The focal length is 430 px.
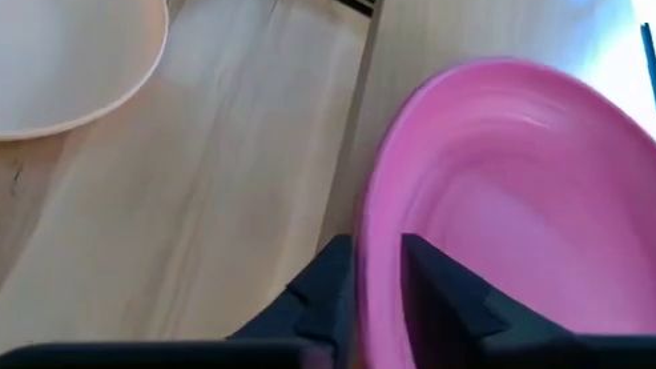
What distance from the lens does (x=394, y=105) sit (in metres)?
0.171

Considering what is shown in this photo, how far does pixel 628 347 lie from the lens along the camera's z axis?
3.6 centimetres

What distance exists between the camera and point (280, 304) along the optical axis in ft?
0.227

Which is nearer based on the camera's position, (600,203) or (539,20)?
(600,203)

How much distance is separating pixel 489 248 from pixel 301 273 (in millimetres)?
105

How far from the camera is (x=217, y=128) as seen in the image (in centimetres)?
30.0

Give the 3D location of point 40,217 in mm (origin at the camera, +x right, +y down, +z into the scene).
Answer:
(-155, 18, 237)

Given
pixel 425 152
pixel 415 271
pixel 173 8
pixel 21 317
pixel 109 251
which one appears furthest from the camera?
pixel 173 8

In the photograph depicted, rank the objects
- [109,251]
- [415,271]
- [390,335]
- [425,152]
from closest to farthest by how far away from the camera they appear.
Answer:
[415,271], [390,335], [425,152], [109,251]

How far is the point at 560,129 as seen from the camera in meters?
0.187

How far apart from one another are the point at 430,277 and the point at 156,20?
285 millimetres

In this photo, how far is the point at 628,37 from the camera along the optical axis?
289 mm

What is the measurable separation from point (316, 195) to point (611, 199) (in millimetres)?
182

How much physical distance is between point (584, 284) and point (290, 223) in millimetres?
179

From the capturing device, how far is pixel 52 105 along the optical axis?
25.3cm

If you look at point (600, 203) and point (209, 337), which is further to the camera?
point (209, 337)

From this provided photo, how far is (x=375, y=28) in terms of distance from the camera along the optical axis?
186mm

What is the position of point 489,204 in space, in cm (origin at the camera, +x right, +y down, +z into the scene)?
(6.4, 0.8, 16.9)

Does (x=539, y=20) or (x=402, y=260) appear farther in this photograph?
(x=539, y=20)

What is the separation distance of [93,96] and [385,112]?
193mm

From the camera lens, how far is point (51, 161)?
24.9 centimetres

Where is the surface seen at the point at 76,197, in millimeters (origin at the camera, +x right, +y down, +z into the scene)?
(-142, 8, 248)

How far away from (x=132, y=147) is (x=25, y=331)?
0.113 metres
